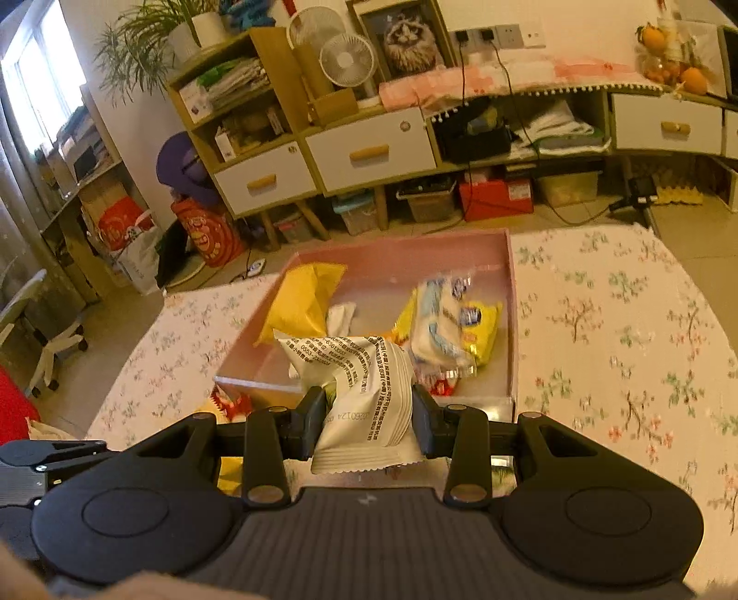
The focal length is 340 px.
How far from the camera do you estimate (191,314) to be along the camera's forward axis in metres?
0.49

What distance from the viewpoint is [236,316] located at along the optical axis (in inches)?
17.30

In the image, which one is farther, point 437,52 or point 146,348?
point 437,52

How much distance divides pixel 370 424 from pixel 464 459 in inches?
2.15

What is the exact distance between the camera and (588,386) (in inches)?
8.34

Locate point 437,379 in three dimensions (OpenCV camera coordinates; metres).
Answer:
(0.047, 0.043, 0.222)

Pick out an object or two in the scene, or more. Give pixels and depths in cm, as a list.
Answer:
- box [397, 259]: 37.2 cm

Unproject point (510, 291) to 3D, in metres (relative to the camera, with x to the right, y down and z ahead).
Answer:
(0.119, -0.019, 0.265)

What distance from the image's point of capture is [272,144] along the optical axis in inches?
38.32

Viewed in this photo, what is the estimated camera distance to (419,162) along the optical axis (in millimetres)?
924

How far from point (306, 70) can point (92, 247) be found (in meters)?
1.53

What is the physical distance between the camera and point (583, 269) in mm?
297

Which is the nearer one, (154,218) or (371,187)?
(371,187)

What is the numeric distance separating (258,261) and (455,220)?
73.7 cm

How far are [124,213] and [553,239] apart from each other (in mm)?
1727

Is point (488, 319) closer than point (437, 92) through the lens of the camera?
Yes

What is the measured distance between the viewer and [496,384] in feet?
0.79

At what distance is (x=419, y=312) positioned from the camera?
0.26 meters
